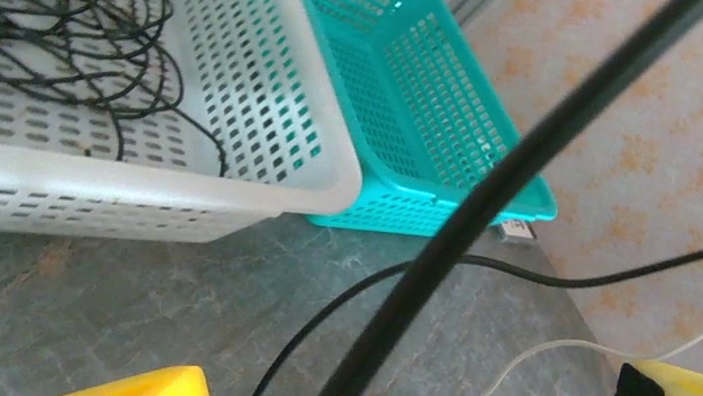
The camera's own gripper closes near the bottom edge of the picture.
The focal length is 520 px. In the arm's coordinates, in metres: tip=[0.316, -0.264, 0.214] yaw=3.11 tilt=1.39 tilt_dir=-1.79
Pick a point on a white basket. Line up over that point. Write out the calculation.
White basket: at (259, 89)
Where the gripper would land: below the image
Offset right in the image ≈ -0.018 m
Offset up in the image ≈ 0.258 m
Image right, in the arm's axes = (cos(yaw), sin(yaw)) = (cos(3.11), sin(3.11)) = (-1.000, 0.032)
Image up, in the arm's axes = (-sin(yaw), cos(yaw)) = (-0.032, -1.000)
Move = offset right × image right + offset up × image up = -0.018 × (-1.000, 0.032) + 0.258 × (-0.032, -1.000) = (0.010, -0.259) m
New position = tip + move = (0.316, -0.264) + (0.010, -0.259) = (0.326, -0.523) m
Distance to move = √(0.010² + (-0.259)²) = 0.259 m
Lined up before the move (within 0.02 m)? 0.259 ≥ 0.02, so no
